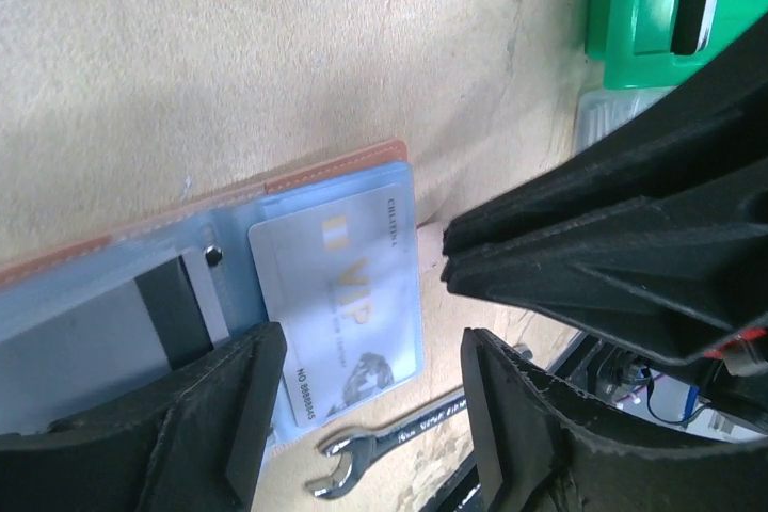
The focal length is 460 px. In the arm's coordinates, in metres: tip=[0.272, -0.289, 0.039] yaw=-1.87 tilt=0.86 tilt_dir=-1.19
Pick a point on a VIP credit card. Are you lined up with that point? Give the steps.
VIP credit card: pixel (336, 250)
Going straight down, the gripper lands at: (332, 311)
Gap right in the picture ≈ 0.001 m
Gap up in the picture ≈ 0.022 m
Picture right, in the arm's axes = (cos(yaw), sin(yaw)) = (cos(-1.87), sin(-1.87)) = (-0.295, -0.956)
Picture up, in the arm's axes = (-sin(yaw), cos(yaw)) = (0.956, -0.295)
Move = gap right × picture right + gap up × picture up = 0.001 × (-0.295, -0.956) + 0.022 × (0.956, -0.295) = (0.021, -0.007) m
Target = tip + move = (0.272, -0.289) + (0.021, -0.007) = (0.293, -0.296) m
Length of the move = √(0.021² + (-0.007)²) = 0.022 m
Lined up (within 0.02 m)? 0.022 ≥ 0.02, so no
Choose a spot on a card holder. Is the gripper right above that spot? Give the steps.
Card holder: pixel (66, 325)
Going straight down, the gripper lands at: (332, 311)
Gap right in the picture ≈ -0.076 m
Gap up in the picture ≈ 0.019 m, after correcting for the viewing angle (in raw pixels, the point is below the landing spot)
Picture right, in the arm's axes = (cos(yaw), sin(yaw)) = (cos(-1.87), sin(-1.87)) = (-0.295, -0.956)
Picture up, in the arm's axes = (-sin(yaw), cos(yaw)) = (0.956, -0.295)
Move = gap right × picture right + gap up × picture up = -0.076 × (-0.295, -0.956) + 0.019 × (0.956, -0.295) = (0.041, 0.067) m
Target = tip + move = (0.272, -0.289) + (0.041, 0.067) = (0.313, -0.222) m
Length of the move = √(0.041² + 0.067²) = 0.079 m
Lined up (within 0.02 m)? 0.079 ≥ 0.02, so no
